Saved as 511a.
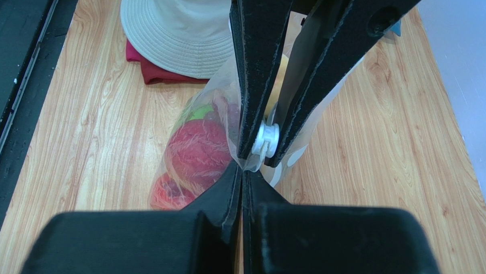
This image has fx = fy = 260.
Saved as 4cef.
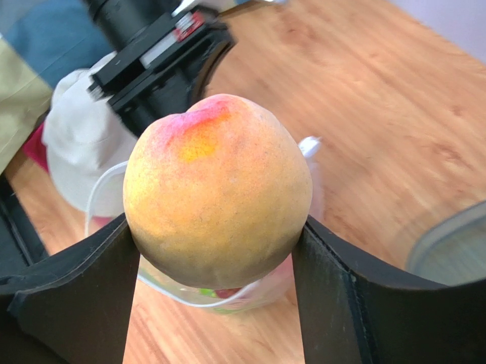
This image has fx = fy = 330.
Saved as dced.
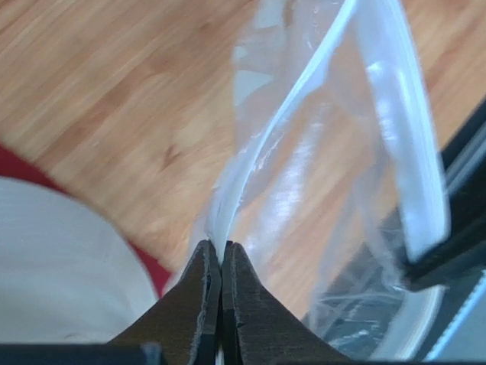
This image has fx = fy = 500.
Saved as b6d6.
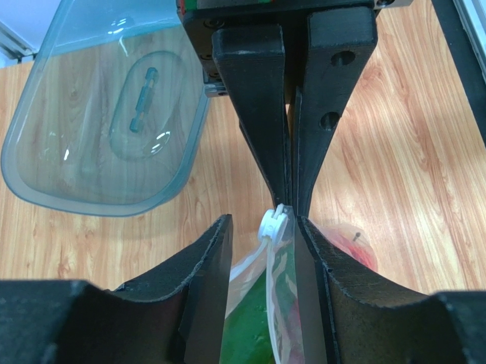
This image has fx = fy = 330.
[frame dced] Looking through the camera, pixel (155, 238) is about 404 millimetres away.
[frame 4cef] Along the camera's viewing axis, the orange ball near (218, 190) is 100 millimetres out.
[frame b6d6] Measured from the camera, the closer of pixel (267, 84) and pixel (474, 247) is pixel (267, 84).
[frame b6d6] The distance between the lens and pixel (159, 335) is 53 millimetres.
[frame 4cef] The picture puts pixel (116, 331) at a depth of 108 millimetres.
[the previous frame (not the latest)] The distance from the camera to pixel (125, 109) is 386 millimetres.
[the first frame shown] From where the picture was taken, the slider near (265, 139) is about 113 millimetres away.
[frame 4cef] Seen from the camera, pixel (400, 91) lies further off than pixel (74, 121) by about 140 millimetres.
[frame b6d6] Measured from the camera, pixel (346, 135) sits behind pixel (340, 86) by 300 millimetres.
